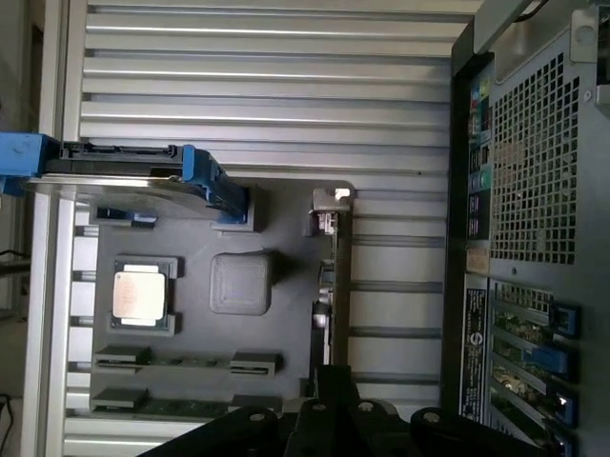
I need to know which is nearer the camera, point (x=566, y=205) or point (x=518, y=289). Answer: Point (x=566, y=205)
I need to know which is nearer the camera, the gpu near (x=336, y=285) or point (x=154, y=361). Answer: The gpu near (x=336, y=285)
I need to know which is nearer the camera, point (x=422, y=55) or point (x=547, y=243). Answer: Point (x=547, y=243)
